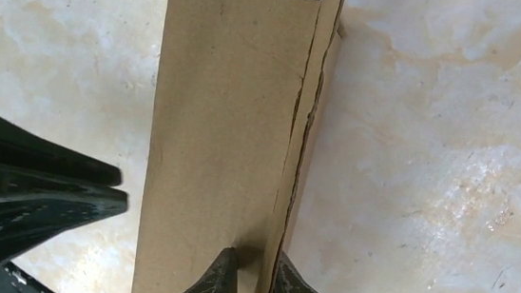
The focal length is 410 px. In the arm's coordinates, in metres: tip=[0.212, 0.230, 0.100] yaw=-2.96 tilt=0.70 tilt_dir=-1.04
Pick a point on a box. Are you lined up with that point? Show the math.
Box: pixel (251, 25)
Spot straight below the gripper: (253, 255)
Gap right in the image ≈ 0.001 m
Gap up in the image ≈ 0.077 m
Image right, in the arm's axes = (cos(yaw), sin(yaw)) = (cos(-2.96), sin(-2.96)) = (-0.984, -0.181)
Image up, in the arm's axes = (-sin(yaw), cos(yaw)) = (0.181, -0.984)
Move = gap right × image right + gap up × image up = 0.001 × (-0.984, -0.181) + 0.077 × (0.181, -0.984) = (0.013, -0.076) m
Target = tip + move = (0.212, 0.230) + (0.013, -0.076) = (0.225, 0.154) m
Length of the move = √(0.013² + (-0.076)²) = 0.077 m
Lined up (within 0.02 m)? 0.077 ≥ 0.02, so no
